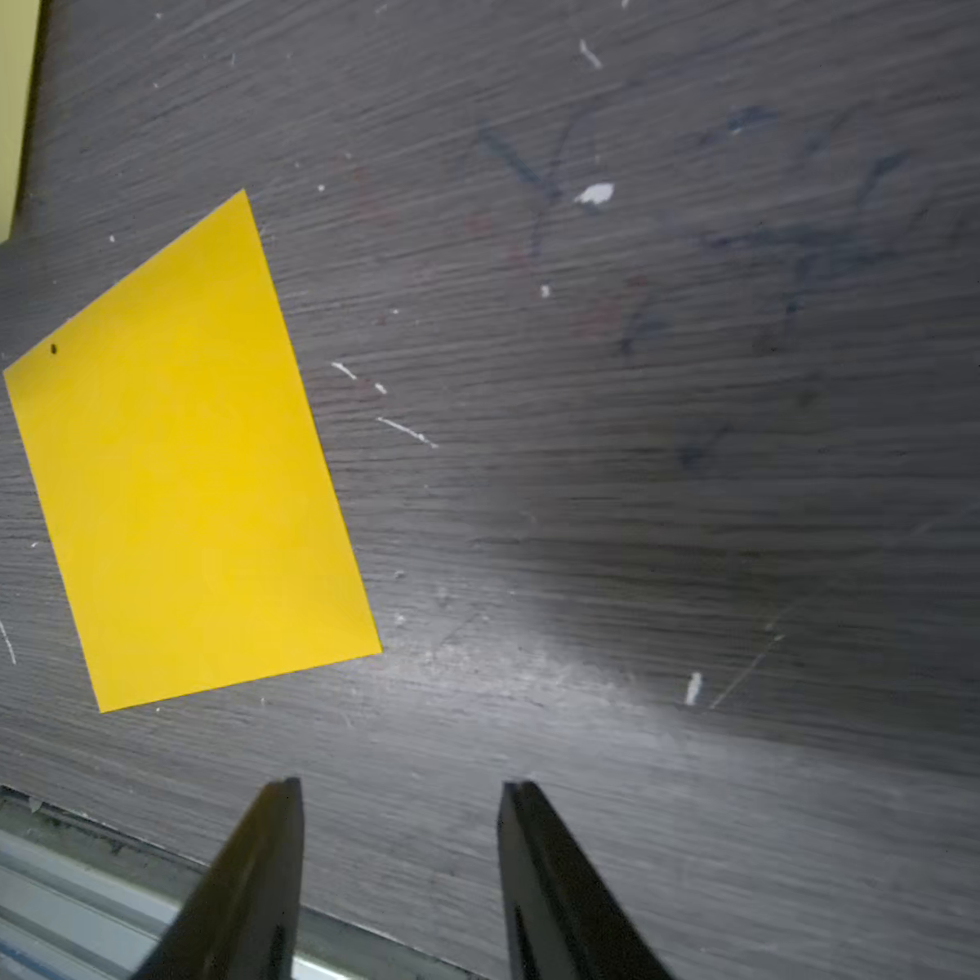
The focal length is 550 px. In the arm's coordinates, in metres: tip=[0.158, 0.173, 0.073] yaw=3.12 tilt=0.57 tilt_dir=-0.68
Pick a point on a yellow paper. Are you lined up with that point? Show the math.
Yellow paper: at (202, 545)
Spot straight below the gripper: (523, 659)
Gap right in the picture ≈ -0.120 m
Gap up in the picture ≈ 0.018 m
Picture right, in the arm's axes = (cos(yaw), sin(yaw)) = (cos(3.12), sin(3.12)) = (-1.000, 0.022)
Picture up, in the arm's axes = (-sin(yaw), cos(yaw)) = (-0.022, -1.000)
Move = gap right × picture right + gap up × picture up = -0.120 × (-1.000, 0.022) + 0.018 × (-0.022, -1.000) = (0.120, -0.021) m
New position = tip + move = (0.158, 0.173) + (0.120, -0.021) = (0.278, 0.152) m
Length of the move = √(0.120² + (-0.021)²) = 0.122 m
Lined up (within 0.02 m)? 0.122 ≥ 0.02, so no
